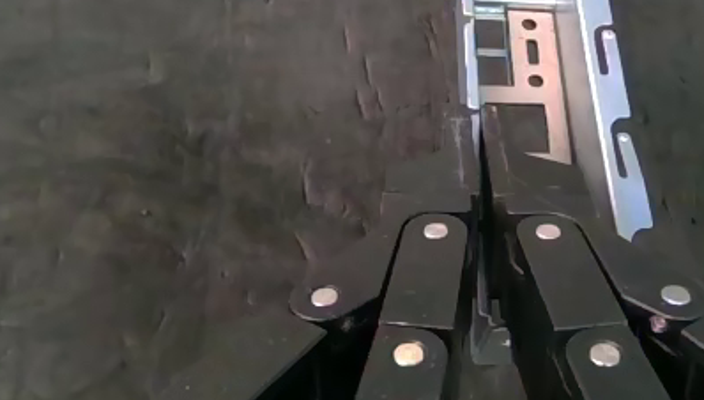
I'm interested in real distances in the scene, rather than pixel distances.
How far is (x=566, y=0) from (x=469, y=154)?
0.060 metres

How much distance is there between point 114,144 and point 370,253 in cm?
8.6

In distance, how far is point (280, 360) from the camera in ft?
0.317

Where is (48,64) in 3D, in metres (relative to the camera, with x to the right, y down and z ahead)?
(-0.069, -0.031, 0.182)

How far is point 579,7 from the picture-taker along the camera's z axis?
7.03 inches

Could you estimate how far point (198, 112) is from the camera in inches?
7.44

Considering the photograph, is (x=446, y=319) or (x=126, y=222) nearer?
(x=446, y=319)

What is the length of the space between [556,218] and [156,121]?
101mm

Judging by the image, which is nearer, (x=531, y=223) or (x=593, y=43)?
(x=531, y=223)

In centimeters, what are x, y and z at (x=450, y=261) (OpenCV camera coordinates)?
(1.5, 0.9, 11.5)

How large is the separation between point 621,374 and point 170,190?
4.63 inches

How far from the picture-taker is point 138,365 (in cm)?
16.4

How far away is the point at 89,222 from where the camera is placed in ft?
0.565

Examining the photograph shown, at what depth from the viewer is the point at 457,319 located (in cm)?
10.4

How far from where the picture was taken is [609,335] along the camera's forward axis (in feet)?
0.320

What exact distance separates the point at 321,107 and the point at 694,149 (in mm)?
123

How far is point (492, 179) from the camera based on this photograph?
139mm

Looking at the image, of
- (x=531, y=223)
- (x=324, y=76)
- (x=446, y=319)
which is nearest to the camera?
(x=446, y=319)

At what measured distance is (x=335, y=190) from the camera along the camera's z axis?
0.633 feet

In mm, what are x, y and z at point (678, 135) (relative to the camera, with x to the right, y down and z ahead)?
(105, -20, 237)

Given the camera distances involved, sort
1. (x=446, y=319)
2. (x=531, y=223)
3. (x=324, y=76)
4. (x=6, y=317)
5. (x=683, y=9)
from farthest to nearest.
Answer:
1. (x=683, y=9)
2. (x=324, y=76)
3. (x=6, y=317)
4. (x=531, y=223)
5. (x=446, y=319)

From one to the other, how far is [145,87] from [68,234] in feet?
0.130

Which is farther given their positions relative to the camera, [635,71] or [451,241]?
[635,71]
